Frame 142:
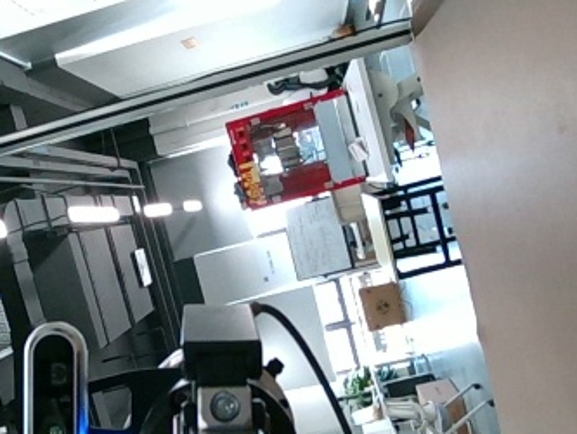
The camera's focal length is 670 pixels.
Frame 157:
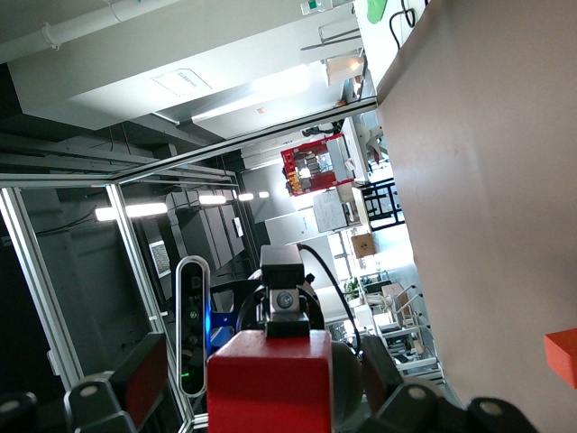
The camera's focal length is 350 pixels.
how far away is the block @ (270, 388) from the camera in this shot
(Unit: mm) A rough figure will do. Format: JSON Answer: {"value_mm": 140}
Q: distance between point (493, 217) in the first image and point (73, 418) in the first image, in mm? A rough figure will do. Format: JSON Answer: {"value_mm": 961}
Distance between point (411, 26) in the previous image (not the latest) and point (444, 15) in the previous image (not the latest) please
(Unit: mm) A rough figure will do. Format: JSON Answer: {"value_mm": 238}
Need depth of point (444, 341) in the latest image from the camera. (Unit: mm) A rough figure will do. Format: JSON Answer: {"value_mm": 1287}
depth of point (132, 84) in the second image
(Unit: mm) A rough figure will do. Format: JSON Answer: {"value_mm": 2839}
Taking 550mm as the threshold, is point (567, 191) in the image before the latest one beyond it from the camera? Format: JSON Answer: {"value": true}
